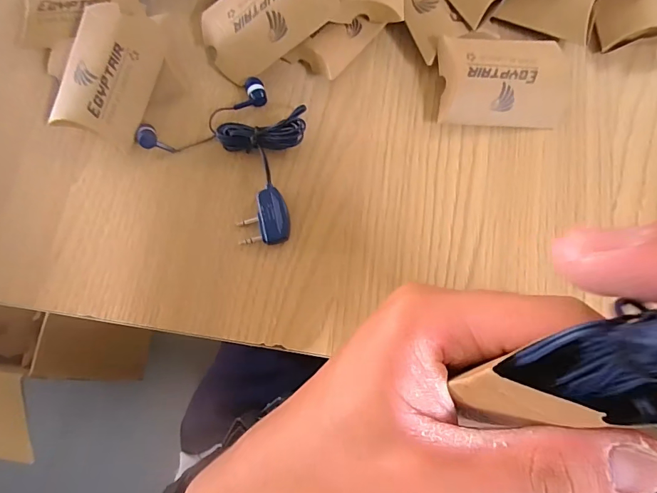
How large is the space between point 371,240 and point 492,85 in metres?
0.127

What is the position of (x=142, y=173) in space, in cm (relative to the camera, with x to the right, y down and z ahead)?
(-12.4, -4.8, 27.1)

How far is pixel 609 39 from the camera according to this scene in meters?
0.286

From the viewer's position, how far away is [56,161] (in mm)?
272

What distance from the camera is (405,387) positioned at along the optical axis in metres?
0.126

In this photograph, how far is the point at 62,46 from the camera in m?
0.275

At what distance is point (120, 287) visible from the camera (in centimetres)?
25.3

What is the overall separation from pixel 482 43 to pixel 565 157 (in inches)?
3.63

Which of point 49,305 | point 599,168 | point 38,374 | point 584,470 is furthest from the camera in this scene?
point 38,374

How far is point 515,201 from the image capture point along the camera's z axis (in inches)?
10.49

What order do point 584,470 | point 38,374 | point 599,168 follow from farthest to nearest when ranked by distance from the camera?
1. point 38,374
2. point 599,168
3. point 584,470

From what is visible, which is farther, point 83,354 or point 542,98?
point 83,354

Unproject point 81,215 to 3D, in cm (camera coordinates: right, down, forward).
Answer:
(-16.0, -2.0, 26.3)

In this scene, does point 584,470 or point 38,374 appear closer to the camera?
point 584,470

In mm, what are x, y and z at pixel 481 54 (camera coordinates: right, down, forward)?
(99, -124, 269)

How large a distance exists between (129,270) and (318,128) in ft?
0.504

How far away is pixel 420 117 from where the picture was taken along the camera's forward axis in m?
0.280

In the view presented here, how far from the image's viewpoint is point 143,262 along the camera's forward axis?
0.836ft

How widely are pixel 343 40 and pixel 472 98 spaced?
9.4 centimetres

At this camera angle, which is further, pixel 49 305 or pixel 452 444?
pixel 49 305

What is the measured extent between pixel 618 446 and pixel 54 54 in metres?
0.358

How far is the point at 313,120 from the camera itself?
280 mm

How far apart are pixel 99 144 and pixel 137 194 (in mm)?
44
